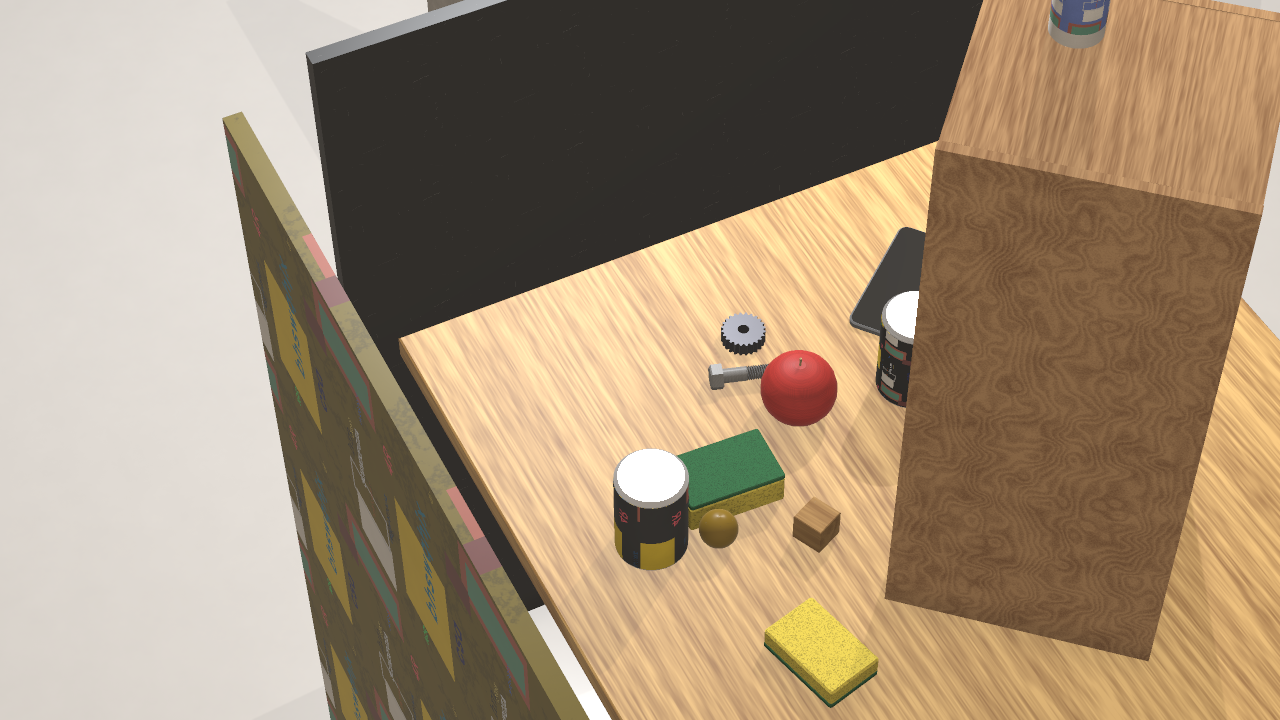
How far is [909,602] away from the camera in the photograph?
2511 millimetres

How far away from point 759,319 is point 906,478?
41.9 centimetres

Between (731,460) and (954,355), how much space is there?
1.365 feet

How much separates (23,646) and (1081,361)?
1.812 metres

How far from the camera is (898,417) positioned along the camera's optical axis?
2.671 m

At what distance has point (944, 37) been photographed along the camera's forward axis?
3.053 meters

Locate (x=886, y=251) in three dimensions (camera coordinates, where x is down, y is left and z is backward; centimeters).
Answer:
(-12.0, -27.2, -281.7)

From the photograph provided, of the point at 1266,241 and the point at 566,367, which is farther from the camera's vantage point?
the point at 1266,241

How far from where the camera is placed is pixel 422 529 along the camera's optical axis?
222.7cm

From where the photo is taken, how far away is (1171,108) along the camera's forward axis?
6.823ft

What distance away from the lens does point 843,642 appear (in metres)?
2.453

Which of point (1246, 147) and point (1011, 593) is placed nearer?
point (1246, 147)

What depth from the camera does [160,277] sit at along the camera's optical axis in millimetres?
3915

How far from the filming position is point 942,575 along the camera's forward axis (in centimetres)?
246.3

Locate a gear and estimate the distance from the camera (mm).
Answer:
(743, 334), 2727 mm

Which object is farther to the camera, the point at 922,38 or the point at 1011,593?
the point at 922,38

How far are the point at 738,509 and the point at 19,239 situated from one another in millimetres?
1784

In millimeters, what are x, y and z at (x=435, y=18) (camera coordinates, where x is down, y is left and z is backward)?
(-357, 214, -2663)
